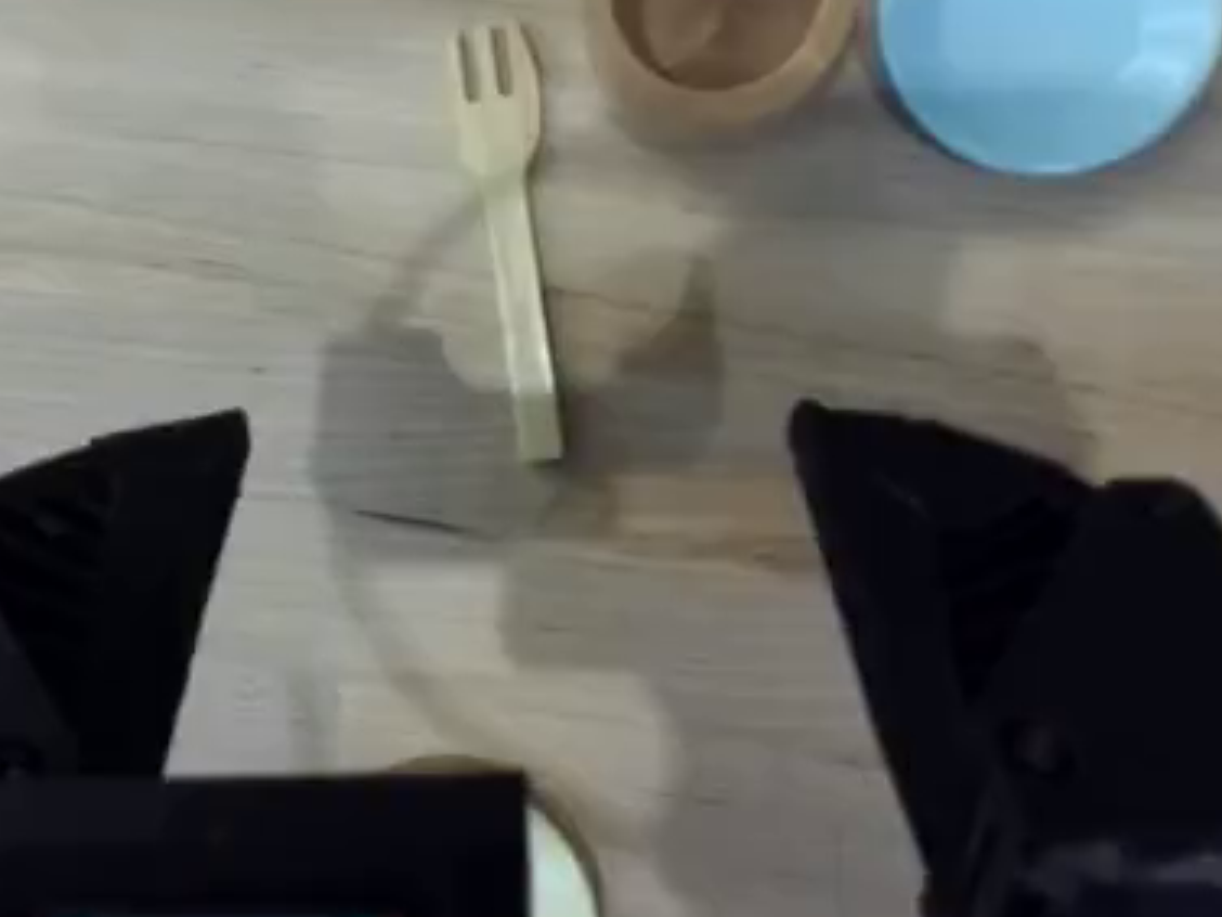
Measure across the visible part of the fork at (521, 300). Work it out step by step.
True span: about 11.4 cm
Edge pixels: (490, 24), (540, 463)
Apparent span = sqrt((540 - 490)^2 + (463 - 24)^2) = 442 px
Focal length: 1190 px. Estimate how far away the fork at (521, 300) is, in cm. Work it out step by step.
Depth = focal length * true span / apparent span = 1190 * 11.4 / 442 = 30.7 cm
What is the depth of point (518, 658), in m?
0.310
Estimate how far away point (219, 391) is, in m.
0.318
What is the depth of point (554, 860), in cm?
30.1
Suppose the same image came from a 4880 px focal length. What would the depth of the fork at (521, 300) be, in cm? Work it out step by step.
Depth = focal length * true span / apparent span = 4880 * 11.4 / 442 = 125.9 cm
